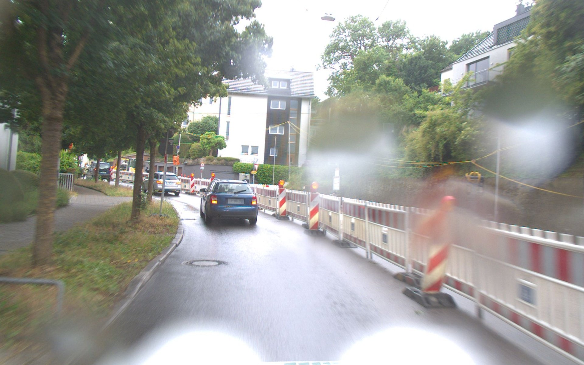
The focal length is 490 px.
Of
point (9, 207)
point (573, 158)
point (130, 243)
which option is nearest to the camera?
point (130, 243)

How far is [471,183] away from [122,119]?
1314 cm

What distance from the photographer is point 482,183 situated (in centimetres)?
1831

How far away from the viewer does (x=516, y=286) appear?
4.93 meters

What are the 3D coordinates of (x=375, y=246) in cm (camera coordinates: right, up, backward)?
(155, -126, -972)

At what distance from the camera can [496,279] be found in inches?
211

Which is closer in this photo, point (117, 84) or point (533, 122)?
point (117, 84)

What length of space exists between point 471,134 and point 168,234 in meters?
14.8

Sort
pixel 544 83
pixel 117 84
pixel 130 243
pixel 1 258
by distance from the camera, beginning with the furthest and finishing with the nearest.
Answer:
pixel 544 83, pixel 130 243, pixel 117 84, pixel 1 258

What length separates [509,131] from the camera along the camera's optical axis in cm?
1921

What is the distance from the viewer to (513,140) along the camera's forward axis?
19230 mm

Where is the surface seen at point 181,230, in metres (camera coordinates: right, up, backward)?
(-2.99, -1.25, -12.73)

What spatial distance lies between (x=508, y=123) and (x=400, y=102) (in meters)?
46.9

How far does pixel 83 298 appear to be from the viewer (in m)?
5.10

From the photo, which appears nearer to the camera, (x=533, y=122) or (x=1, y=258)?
(x=1, y=258)

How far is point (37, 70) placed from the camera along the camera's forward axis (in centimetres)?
627

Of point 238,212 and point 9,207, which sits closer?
point 9,207

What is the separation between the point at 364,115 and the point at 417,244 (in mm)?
51927

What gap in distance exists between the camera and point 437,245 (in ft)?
20.0

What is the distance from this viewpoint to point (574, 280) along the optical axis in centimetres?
401

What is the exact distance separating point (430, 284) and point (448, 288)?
29 cm

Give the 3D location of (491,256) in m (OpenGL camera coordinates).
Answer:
(2.15, -0.81, -5.43)

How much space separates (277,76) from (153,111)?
48.2 m
